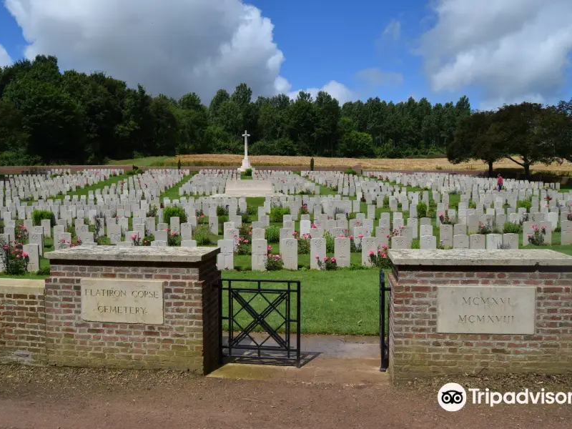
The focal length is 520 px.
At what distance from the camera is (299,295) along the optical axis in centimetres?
530

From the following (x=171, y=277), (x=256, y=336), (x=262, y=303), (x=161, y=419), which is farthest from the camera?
(x=262, y=303)

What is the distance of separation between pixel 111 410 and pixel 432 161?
6680 cm

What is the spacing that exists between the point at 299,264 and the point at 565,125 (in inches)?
1260

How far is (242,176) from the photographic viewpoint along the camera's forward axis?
4263 centimetres

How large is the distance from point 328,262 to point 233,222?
4.44 meters

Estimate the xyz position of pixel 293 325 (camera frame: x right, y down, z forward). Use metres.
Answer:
(0.10, 1.43, 6.74)

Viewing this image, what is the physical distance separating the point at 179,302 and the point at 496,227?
12.5 metres

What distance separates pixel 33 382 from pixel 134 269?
1.47 meters

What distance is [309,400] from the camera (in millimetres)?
4508

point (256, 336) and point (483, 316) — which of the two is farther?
point (256, 336)

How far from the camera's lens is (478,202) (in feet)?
68.0

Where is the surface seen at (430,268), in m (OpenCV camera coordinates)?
(1.29, 0.48, 4.71)

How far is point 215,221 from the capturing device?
1522cm

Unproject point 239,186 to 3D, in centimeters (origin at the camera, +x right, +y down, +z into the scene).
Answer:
(-251, -149, 2843)

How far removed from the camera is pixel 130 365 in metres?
5.16

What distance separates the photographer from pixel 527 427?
396 cm

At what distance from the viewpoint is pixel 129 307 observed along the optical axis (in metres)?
5.07

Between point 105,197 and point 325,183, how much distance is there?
17.5 metres

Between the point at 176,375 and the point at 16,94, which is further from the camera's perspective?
the point at 16,94

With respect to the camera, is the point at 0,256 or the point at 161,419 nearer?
the point at 161,419

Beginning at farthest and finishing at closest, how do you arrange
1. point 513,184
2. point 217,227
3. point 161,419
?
point 513,184
point 217,227
point 161,419

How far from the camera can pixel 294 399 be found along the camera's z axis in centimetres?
455
